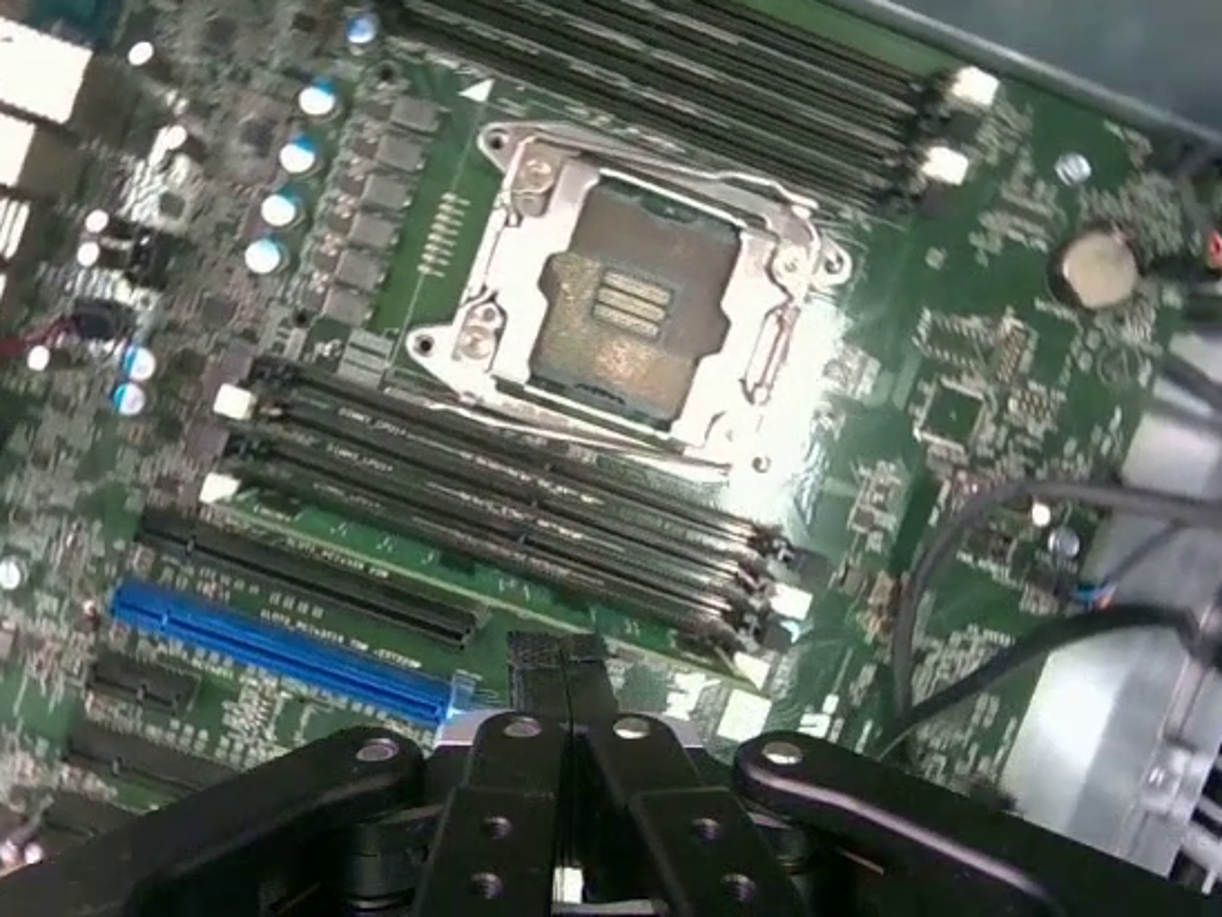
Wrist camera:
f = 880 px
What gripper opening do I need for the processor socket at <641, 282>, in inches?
3.3 inches

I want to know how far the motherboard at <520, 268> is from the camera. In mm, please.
221 millimeters

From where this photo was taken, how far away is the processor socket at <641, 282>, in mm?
228 millimeters

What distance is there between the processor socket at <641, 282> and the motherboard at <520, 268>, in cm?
3.2 centimeters

